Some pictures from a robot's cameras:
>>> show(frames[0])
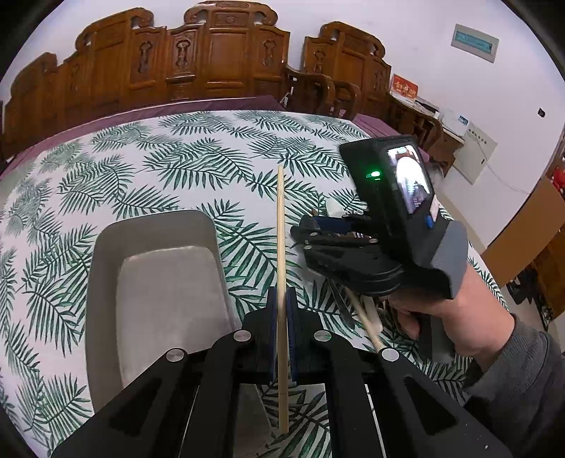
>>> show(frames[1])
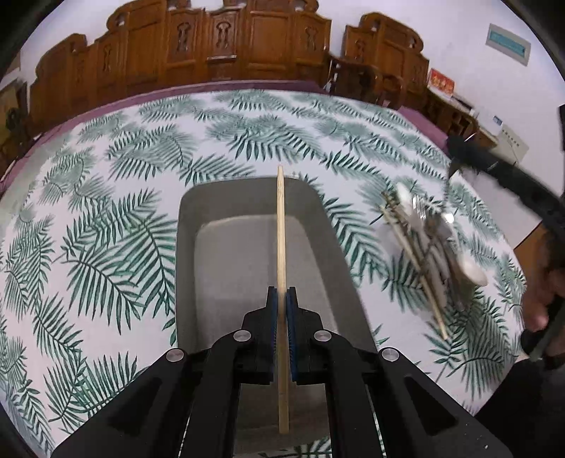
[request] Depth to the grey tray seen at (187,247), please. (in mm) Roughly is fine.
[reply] 174 millimeters
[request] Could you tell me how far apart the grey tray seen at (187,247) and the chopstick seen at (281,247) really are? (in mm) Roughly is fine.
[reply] 85 millimeters
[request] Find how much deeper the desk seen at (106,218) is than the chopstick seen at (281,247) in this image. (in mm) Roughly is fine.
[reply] 64 millimeters
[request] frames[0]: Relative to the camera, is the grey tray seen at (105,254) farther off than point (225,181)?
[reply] No
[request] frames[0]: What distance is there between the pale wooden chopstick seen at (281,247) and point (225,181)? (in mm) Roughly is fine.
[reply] 208 millimeters
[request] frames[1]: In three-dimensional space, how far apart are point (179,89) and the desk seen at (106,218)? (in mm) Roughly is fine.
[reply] 999 millimeters
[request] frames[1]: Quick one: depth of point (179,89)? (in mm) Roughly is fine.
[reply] 814 millimeters
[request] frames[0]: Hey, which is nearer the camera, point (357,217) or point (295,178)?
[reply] Point (357,217)
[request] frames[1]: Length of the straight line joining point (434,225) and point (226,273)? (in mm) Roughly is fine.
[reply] 301 millimeters
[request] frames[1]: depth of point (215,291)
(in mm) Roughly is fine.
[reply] 182 millimeters
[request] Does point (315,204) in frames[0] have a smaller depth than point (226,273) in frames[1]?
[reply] No
